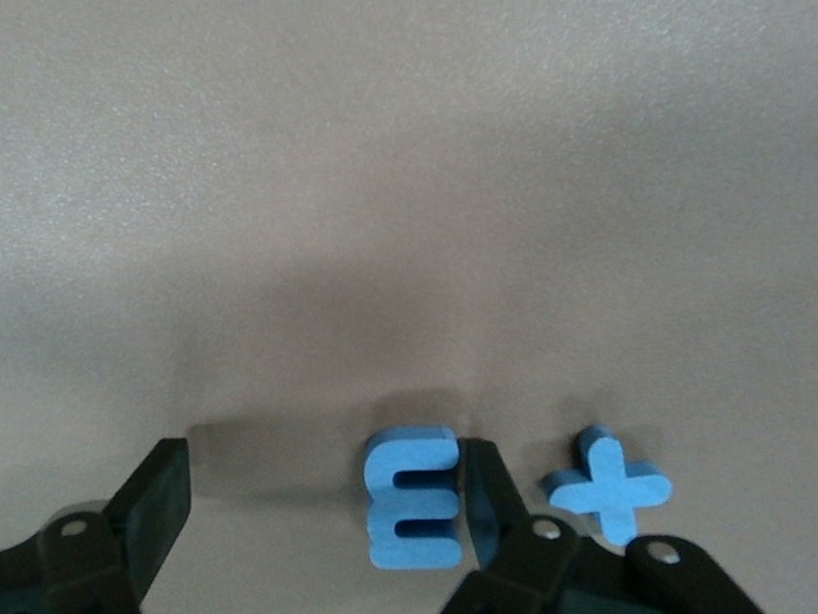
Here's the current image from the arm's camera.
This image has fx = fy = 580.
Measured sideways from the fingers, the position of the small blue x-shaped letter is 73 mm to the right.
